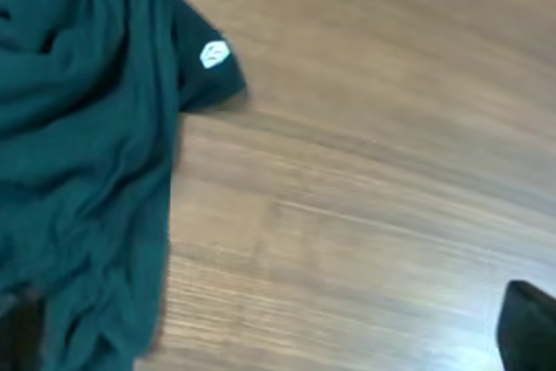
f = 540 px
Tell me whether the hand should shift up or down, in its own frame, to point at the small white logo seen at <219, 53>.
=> down
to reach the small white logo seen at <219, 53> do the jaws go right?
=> no
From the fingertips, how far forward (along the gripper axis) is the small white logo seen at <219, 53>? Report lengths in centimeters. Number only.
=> 27.5
